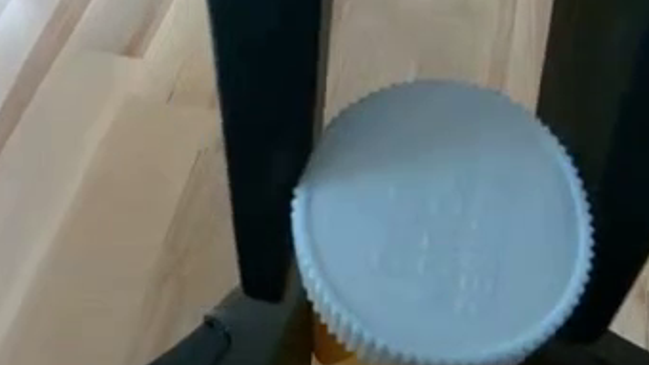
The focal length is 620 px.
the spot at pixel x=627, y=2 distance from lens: 0.061 metres.
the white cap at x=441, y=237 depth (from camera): 0.064 metres.
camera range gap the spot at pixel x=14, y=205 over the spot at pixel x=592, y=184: 0.202 metres.
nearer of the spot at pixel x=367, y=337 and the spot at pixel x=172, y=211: The spot at pixel x=367, y=337.
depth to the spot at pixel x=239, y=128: 0.065 metres.
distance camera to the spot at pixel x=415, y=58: 0.299 metres.
